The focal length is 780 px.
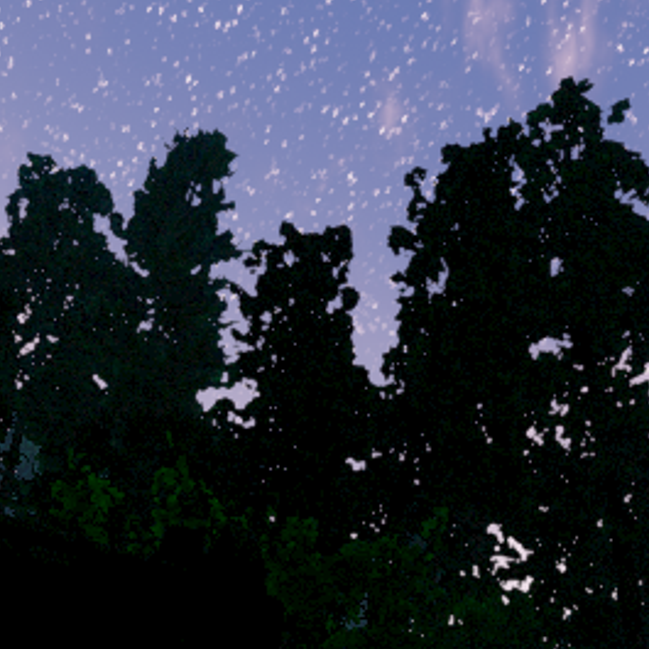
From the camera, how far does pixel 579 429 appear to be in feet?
140

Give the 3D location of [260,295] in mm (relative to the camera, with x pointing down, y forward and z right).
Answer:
(-1382, 44747, -3532)

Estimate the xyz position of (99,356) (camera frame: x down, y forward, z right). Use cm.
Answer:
(330, 7517, -2117)

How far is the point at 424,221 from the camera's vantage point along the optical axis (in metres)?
48.1

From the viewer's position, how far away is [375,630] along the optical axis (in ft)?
22.9

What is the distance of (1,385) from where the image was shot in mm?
67738

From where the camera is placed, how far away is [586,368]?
49673 millimetres

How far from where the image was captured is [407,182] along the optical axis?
162 feet

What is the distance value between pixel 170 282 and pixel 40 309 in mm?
12562

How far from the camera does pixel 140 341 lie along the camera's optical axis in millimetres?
74347

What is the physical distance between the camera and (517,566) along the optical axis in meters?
50.5

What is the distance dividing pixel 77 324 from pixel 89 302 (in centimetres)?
750

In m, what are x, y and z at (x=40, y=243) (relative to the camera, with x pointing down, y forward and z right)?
(-7.01, 77.76, -26.70)

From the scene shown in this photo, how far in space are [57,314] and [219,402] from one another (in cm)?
3607

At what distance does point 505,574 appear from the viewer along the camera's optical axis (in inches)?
1979
